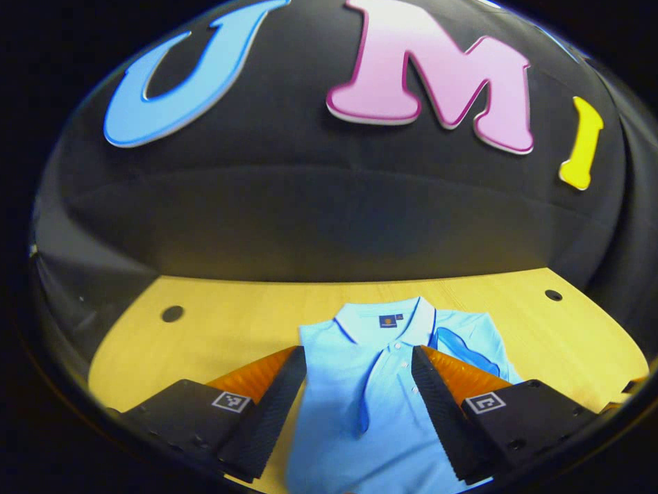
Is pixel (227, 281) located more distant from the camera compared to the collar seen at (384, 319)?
yep
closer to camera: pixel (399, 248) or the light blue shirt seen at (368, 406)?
light blue shirt seen at (368, 406)
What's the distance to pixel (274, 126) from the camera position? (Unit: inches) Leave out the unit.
9.2
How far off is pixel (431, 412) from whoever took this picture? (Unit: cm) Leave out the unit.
7.6
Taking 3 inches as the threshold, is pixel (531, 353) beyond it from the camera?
yep
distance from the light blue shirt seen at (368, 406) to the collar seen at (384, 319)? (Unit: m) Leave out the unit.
0.174
